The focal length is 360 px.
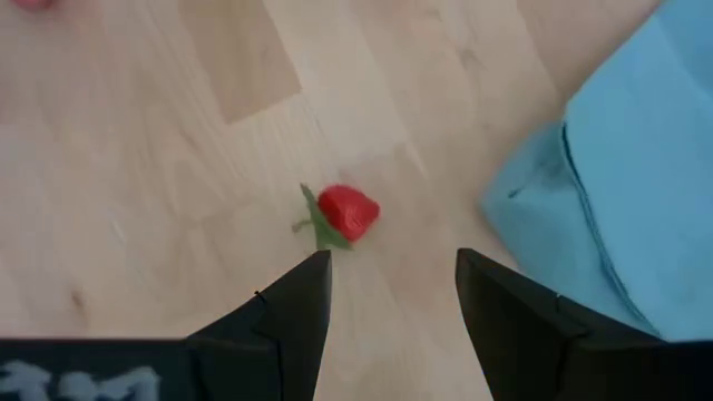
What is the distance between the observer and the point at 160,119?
0.207 metres

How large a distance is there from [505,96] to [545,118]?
0.092 ft

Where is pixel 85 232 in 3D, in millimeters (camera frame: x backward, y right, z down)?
(-203, -155, 17)

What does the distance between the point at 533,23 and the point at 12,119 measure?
31.1 centimetres

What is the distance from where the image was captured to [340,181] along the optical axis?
21.1 centimetres

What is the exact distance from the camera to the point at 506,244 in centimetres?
20.6

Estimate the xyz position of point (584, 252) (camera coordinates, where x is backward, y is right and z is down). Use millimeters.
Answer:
(-183, 116, 26)

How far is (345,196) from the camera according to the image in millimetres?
191

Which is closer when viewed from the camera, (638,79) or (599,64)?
(638,79)

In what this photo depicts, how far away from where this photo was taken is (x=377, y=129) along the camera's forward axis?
21.3cm

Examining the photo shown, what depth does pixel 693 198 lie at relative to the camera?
196 mm

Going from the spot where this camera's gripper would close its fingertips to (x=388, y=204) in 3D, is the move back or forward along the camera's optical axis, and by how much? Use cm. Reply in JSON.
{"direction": "forward", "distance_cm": 10.2}

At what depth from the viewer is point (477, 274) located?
8.8 cm

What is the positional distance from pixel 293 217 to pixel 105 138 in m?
0.118

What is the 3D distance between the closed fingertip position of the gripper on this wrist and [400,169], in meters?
0.110

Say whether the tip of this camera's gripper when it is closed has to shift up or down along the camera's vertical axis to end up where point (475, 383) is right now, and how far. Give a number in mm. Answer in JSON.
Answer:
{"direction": "down", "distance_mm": 87}

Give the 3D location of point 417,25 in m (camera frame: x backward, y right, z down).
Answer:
(-0.216, 0.036, -0.107)

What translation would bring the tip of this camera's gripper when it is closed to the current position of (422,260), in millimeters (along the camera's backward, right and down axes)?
(-101, 27, 15)

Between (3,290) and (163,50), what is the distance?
0.530 ft

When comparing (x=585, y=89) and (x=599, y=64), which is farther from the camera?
(x=599, y=64)

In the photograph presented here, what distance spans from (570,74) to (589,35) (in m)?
0.028

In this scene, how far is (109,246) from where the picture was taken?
20.3cm

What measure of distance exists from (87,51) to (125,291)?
14.0 cm

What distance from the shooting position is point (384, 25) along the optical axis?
21.6 centimetres

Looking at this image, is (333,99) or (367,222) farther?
(333,99)
